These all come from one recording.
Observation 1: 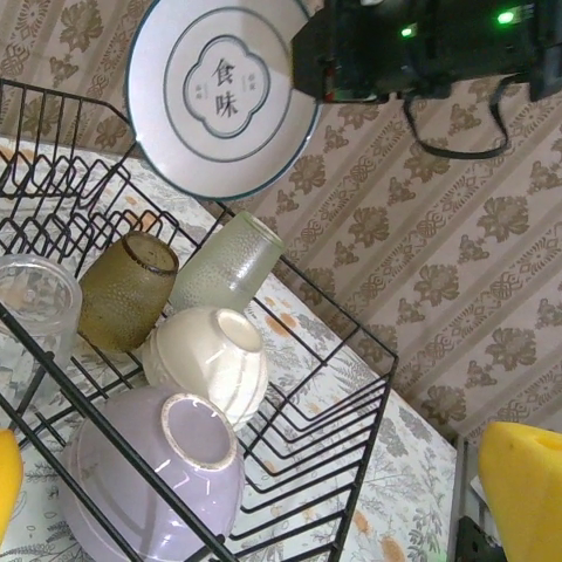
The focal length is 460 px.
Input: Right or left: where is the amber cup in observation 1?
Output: left
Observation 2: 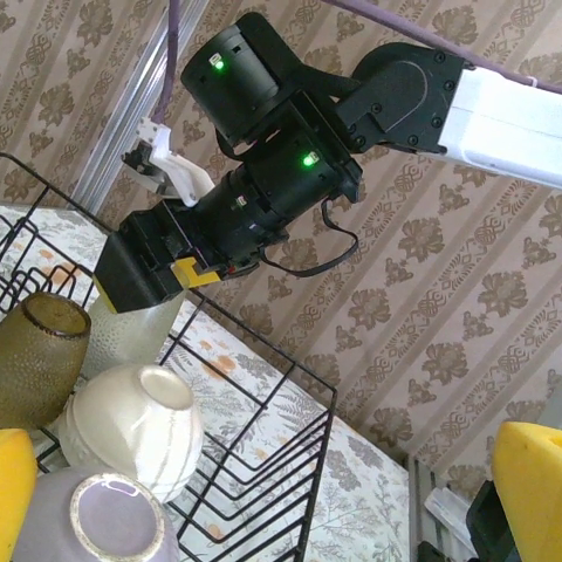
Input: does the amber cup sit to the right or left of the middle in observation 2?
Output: left
